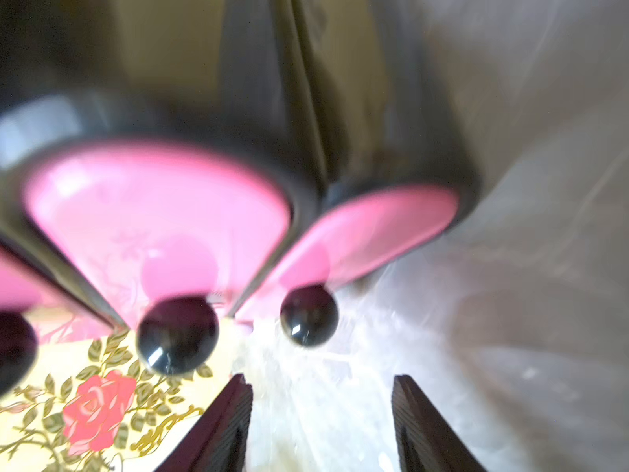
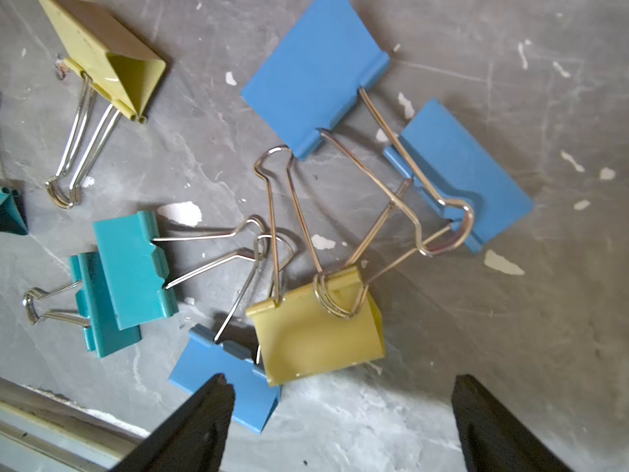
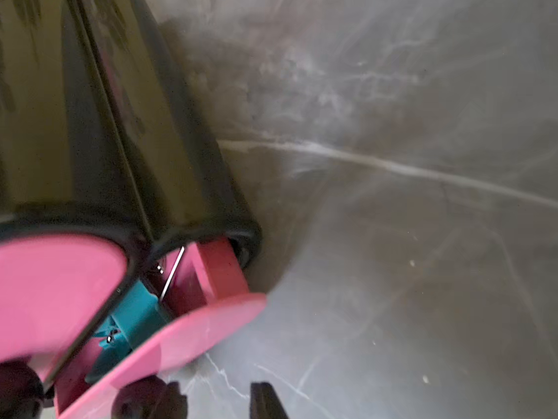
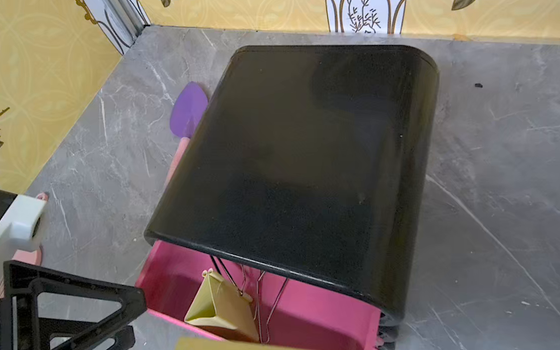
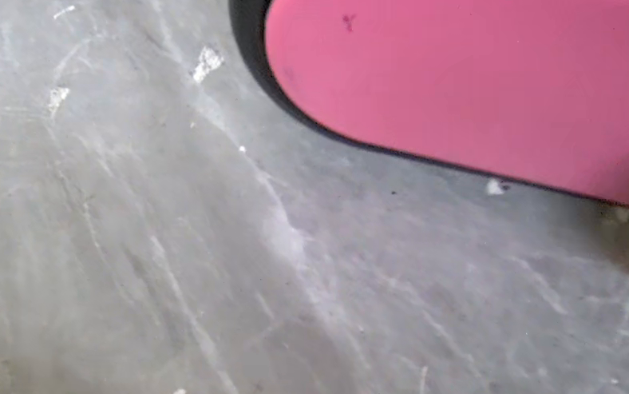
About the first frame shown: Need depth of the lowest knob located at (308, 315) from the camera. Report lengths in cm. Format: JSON {"answer_cm": 12.8}
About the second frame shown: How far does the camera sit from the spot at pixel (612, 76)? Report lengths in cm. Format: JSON {"answer_cm": 9.1}
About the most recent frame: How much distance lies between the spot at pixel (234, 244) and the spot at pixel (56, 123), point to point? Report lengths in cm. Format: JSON {"answer_cm": 6.1}
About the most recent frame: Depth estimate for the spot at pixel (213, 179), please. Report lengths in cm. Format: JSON {"answer_cm": 13.9}
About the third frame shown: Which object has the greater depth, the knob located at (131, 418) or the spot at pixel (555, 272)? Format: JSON {"answer": "knob located at (131, 418)"}
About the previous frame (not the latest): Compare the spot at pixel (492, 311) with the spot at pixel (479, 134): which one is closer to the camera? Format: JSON {"answer": "spot at pixel (492, 311)"}
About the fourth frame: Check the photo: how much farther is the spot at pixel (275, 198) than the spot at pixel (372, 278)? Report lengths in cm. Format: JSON {"answer_cm": 3.4}
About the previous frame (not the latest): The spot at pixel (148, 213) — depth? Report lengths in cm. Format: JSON {"answer_cm": 48.1}
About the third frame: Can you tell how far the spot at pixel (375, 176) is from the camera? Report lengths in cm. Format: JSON {"answer_cm": 13.5}
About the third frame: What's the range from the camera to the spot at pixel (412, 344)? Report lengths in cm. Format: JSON {"answer_cm": 12.4}
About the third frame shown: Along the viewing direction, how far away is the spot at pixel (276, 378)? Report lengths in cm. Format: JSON {"answer_cm": 15.3}
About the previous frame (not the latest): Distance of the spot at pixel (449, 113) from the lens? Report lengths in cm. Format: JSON {"answer_cm": 46.8}
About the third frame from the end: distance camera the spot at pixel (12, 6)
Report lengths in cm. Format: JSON {"answer_cm": 11.1}
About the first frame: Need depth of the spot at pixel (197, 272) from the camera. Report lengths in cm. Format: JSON {"answer_cm": 9.2}
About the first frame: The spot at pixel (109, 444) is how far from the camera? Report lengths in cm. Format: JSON {"answer_cm": 51.3}
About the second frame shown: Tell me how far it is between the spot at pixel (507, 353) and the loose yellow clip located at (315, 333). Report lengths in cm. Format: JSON {"answer_cm": 8.4}
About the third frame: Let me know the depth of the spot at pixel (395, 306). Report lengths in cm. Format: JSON {"answer_cm": 12.7}
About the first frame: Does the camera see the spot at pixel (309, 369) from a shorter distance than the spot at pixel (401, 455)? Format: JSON {"answer": false}
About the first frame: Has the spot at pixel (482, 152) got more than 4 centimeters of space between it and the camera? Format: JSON {"answer": true}
